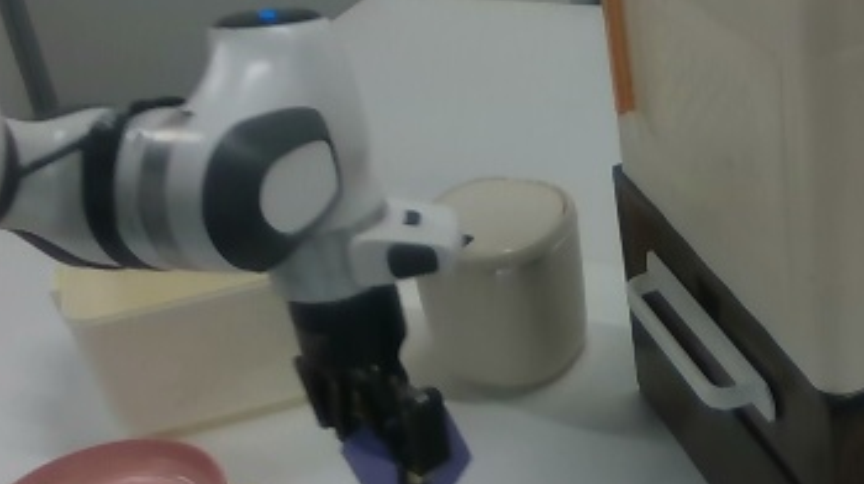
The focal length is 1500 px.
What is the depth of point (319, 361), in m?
0.99
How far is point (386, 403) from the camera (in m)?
1.01
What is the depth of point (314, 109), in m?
0.90
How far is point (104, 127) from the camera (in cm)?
87.5
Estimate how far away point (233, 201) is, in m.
0.83
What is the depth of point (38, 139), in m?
0.86
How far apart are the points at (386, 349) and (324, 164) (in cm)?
15.5
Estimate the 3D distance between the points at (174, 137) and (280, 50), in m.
0.09
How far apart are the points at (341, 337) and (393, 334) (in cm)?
3.7
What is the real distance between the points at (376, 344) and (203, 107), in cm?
20.4
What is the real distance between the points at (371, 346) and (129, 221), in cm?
19.2
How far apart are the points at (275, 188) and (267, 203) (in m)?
0.01
